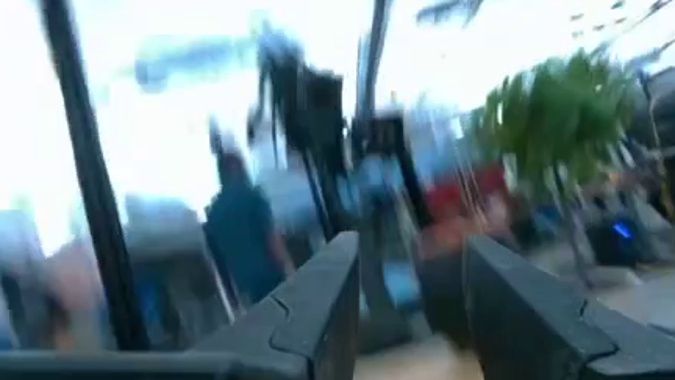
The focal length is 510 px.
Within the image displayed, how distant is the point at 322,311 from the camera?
7.3cm

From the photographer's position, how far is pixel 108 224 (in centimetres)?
82.4

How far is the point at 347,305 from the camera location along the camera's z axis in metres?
0.089

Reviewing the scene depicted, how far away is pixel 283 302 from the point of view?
0.245 feet

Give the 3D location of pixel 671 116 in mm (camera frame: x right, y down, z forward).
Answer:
(3129, -687, 4514)

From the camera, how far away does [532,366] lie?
76 mm

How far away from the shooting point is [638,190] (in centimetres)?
471.8

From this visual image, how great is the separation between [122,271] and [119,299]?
4.3 centimetres

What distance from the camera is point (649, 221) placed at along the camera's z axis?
15.530ft

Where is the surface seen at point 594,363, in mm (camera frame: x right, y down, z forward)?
(31, 21, 60)

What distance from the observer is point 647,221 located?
15.520ft

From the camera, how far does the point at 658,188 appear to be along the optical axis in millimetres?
4660

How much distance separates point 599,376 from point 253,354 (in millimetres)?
41

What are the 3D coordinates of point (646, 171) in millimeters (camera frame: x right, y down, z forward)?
(2959, -178, 4656)
